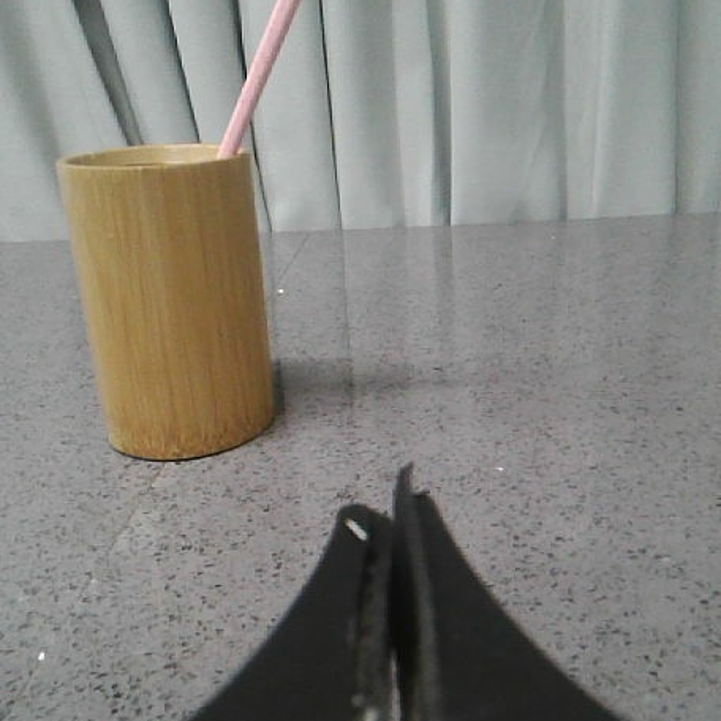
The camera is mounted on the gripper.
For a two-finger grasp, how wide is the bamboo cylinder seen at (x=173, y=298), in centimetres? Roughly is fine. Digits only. 8
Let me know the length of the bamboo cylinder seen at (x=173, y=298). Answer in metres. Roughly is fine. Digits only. 0.15
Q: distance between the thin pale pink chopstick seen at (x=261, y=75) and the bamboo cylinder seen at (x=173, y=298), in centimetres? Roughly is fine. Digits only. 10
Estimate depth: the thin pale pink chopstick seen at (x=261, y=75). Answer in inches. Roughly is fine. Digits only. 13
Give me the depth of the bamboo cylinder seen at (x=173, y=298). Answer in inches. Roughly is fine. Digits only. 13
